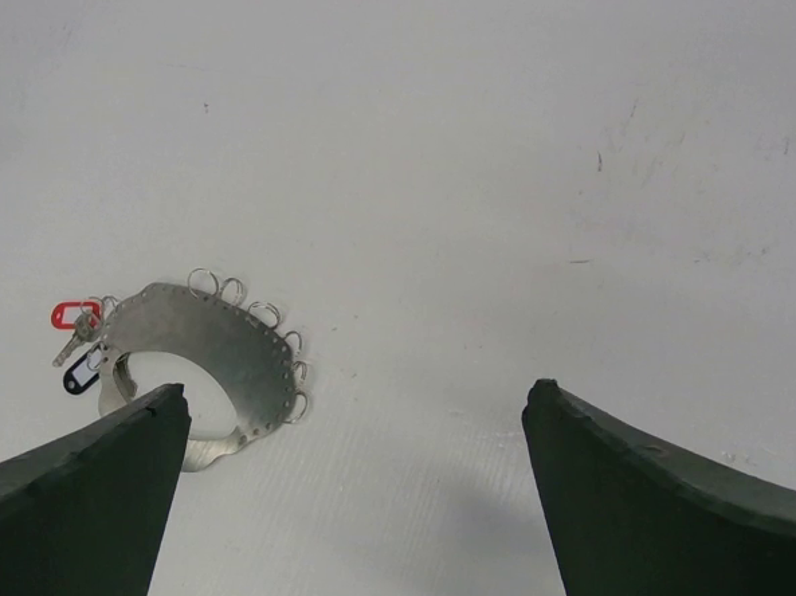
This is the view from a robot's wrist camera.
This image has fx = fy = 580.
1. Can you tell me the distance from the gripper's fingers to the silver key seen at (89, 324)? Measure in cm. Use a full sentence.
The straight-line distance between the gripper tips and the silver key seen at (89, 324) is 37.8 cm.
